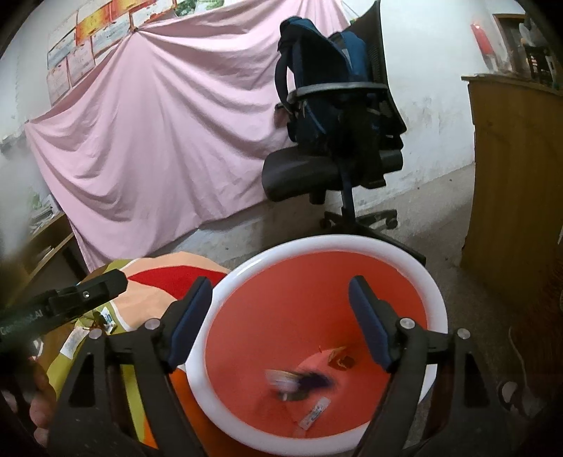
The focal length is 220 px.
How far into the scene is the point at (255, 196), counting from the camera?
1070 mm
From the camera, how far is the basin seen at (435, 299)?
159 mm
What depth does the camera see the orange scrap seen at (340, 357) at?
381 mm
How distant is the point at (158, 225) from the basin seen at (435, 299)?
1163 mm
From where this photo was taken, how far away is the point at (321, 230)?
1242 mm
